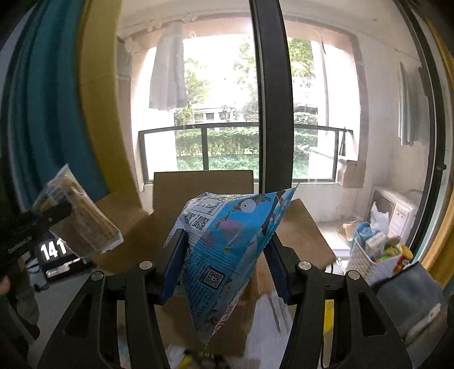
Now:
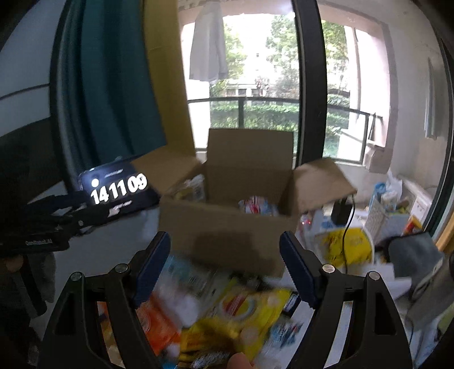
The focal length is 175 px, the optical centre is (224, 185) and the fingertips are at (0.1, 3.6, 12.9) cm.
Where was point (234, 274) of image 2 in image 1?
[187, 352]
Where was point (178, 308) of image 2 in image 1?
out of view
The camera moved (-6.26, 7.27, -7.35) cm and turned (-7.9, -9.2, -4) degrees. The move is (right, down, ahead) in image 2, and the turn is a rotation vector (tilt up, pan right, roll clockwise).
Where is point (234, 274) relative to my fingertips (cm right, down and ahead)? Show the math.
Same point in image 1: (187, 352)
Lens distortion: too large to triangulate
Estimated depth: about 30.7 cm
Right of the camera: about 1.9 cm
Down from the camera: about 17.0 cm
Offset = (right, down, depth) - fingertips = (1.9, 17.0, 30.7) - (0.1, 3.6, 12.9) = (1.8, 13.4, 17.8) cm
Is that point where the fingertips would close? no
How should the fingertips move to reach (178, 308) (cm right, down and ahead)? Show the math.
Same point in image 1: out of view, so can't triangulate
Estimated depth: about 24.7 cm
Right of the camera: about -8.1 cm
Down from the camera: about 21.6 cm
Offset = (right, down, depth) - fingertips = (-8.1, 21.6, 24.7) - (0.1, 3.6, 12.9) = (-8.2, 18.0, 11.8) cm
Is that point where the fingertips would close? no
